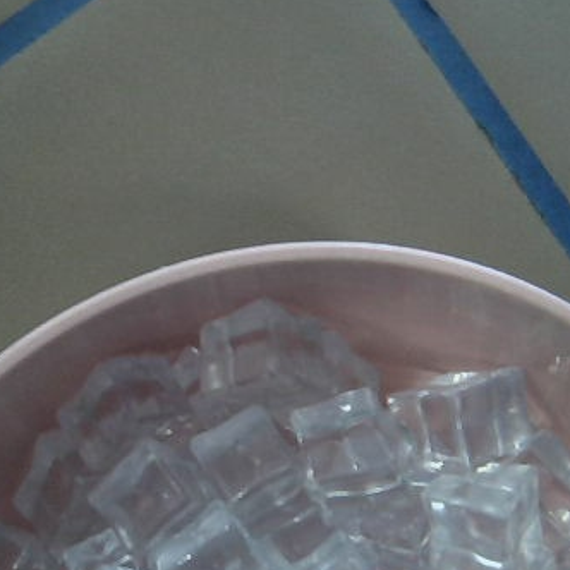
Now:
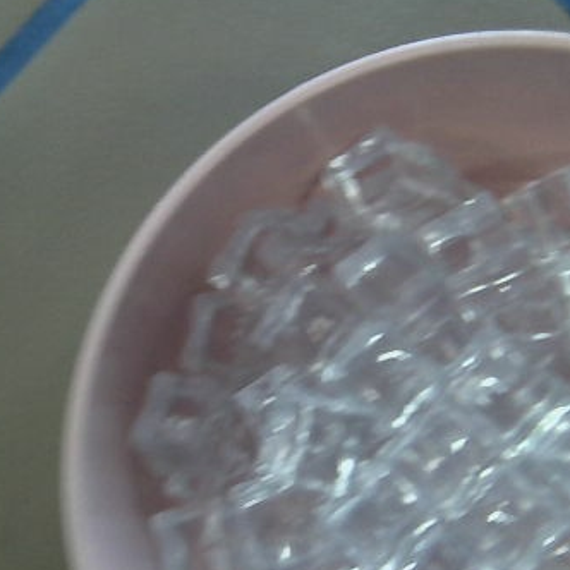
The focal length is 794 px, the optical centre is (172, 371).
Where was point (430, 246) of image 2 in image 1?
[298, 436]
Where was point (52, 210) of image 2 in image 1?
out of view
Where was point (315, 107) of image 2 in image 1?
[179, 286]
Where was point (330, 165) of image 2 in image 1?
[211, 324]
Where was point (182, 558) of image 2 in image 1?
out of view
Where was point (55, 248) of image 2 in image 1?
out of view
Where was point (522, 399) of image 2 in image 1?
out of view
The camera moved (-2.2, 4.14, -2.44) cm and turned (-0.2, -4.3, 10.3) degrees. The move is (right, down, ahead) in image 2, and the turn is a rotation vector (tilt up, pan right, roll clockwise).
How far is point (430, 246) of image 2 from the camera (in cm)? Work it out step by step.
Match in image 1: (298, 436)
Lens distortion: small
Corrected for the turn = (298, 436) rotated by (0.2, 4.3, -10.3) degrees = (369, 405)
Disparity in y = 405 - 246 = 159 px
Pixels from centre = 405 - 371 = 34 px
Depth = (focal length * move down - pixels from centre * move ahead) / disparity = (794 * 4.14 - 34 * (-2.44)) / 159 = (3287.16 - (-82.96)) / 159 = 3370.12 / 159 = 21.2 cm
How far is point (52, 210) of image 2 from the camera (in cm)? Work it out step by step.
Match in image 1: out of view, so can't triangulate
Depth by eye: about 27.1 cm
